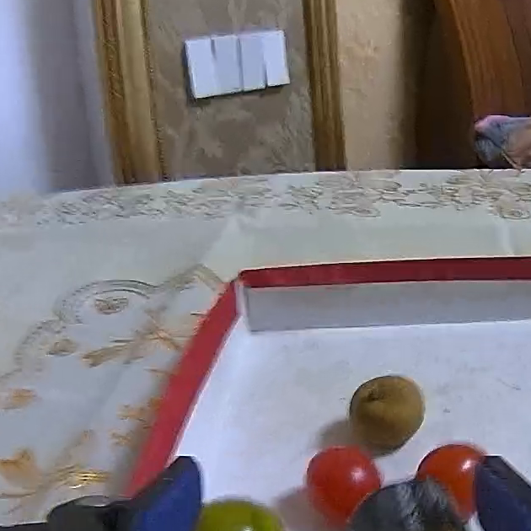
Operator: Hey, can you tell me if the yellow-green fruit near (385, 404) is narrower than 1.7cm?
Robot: no
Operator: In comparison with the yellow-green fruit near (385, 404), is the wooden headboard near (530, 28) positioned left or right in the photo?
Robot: right
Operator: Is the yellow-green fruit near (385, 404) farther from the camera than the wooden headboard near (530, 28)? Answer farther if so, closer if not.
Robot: closer
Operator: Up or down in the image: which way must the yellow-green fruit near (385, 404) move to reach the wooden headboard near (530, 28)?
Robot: up
